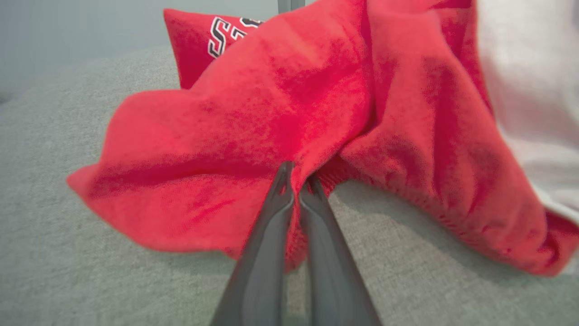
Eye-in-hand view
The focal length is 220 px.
Prompt: How far off is the spot at [60, 235] from whoever took this picture?
Response: 0.10 m

Prompt: How far off is the spot at [68, 29] from whoever took this picture?
Response: 0.36 m

Prompt: How far off is the spot at [392, 145] from whoever took this picture?
Response: 0.09 m

Prompt: How far off is the spot at [134, 252] from whoever took this picture?
Response: 0.09 m

Prompt: How far off is the spot at [422, 193] from whoever took this picture?
Response: 0.10 m

